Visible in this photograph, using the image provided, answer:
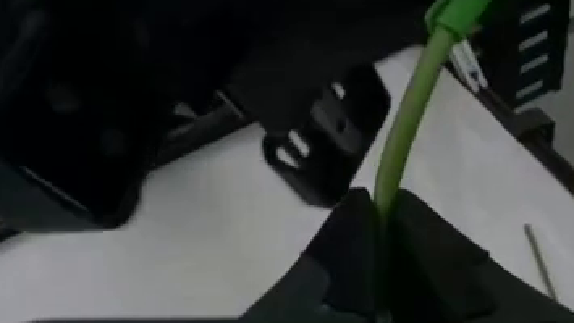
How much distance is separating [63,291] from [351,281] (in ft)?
1.856

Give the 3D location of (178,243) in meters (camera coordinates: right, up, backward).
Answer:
(-0.109, -0.083, -0.560)

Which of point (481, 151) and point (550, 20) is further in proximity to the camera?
point (550, 20)

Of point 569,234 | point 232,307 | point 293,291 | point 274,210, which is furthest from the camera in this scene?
point 274,210

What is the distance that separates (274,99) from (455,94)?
0.468m

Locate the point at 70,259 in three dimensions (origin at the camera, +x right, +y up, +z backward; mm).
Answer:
(-230, -104, -595)

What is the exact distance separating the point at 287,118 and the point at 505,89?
0.546m

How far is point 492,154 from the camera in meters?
0.494

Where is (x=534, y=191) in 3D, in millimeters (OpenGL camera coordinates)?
(224, -27, -454)

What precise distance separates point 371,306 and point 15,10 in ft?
0.336

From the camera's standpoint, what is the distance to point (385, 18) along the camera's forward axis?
0.109m

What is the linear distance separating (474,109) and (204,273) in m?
0.323

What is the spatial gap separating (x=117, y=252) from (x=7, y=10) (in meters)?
0.493

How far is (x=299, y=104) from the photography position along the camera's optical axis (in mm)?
136

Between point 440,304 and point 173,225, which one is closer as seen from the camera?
point 440,304

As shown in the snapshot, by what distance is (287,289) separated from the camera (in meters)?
0.066

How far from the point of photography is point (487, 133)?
0.512 metres

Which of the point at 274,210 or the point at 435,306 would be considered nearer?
the point at 435,306

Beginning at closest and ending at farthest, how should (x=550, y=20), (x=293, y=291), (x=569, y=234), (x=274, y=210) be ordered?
(x=293, y=291), (x=569, y=234), (x=274, y=210), (x=550, y=20)

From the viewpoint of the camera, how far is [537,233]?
42.8 cm

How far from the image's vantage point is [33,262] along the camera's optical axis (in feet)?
2.001

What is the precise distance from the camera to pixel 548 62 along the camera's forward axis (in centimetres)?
64.4

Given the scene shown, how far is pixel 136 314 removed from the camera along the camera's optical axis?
1.707 feet
